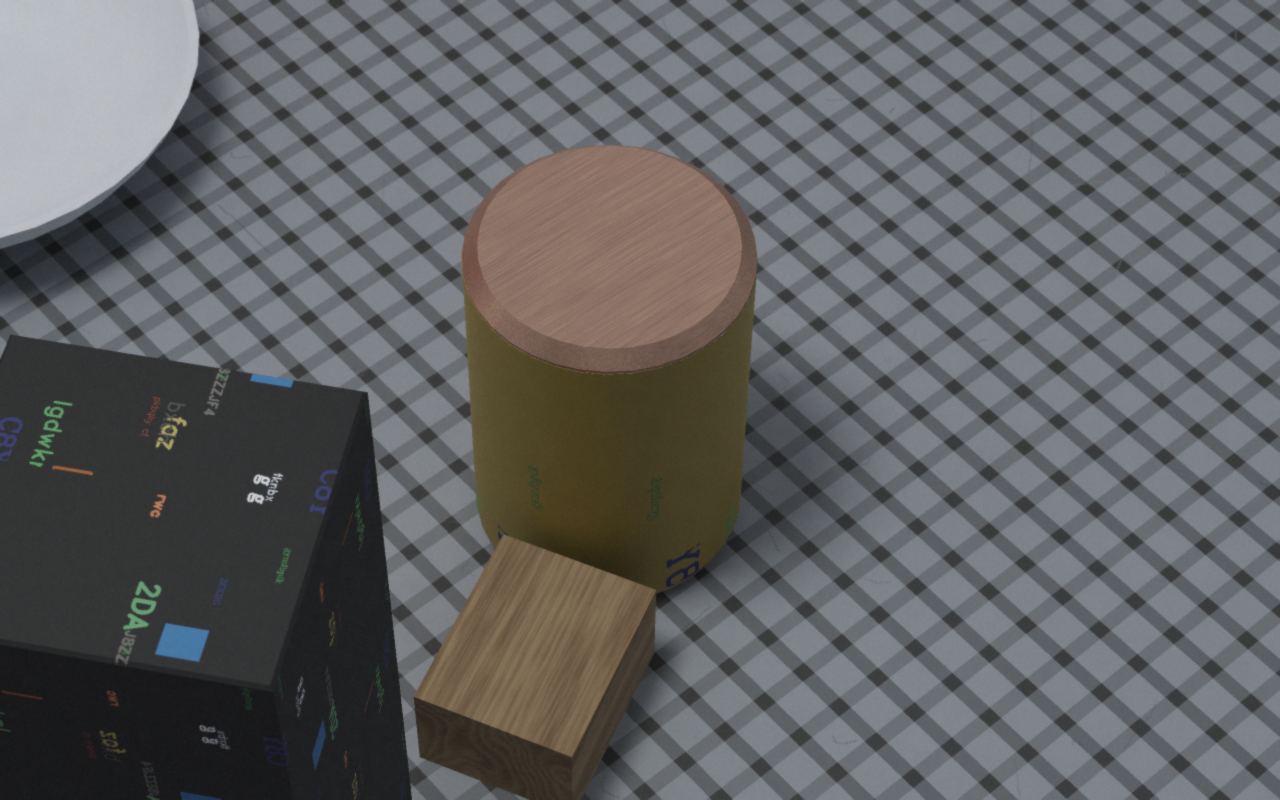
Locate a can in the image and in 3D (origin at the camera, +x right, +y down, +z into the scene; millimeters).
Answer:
(610, 359), at (-7, -10, 672)

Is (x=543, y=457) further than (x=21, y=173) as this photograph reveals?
No

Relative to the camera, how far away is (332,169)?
85.2 centimetres

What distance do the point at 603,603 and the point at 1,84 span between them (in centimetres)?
28.3

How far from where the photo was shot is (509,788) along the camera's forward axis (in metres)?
0.721

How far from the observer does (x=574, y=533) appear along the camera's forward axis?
0.730m

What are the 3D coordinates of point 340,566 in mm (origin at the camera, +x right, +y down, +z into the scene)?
(-59, 33, 545)

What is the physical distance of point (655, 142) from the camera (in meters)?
0.861

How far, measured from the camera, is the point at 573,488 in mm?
714

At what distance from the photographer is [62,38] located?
875mm

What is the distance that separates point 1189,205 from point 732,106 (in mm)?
144

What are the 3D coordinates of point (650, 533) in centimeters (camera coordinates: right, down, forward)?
(0.3, 3.5, 73.1)

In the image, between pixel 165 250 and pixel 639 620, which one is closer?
pixel 639 620

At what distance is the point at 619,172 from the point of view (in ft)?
2.317

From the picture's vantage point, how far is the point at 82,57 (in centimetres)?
87.1

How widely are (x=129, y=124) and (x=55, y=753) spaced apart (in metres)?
0.347

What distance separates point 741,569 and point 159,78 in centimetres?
24.1

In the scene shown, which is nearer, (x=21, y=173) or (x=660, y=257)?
(x=660, y=257)
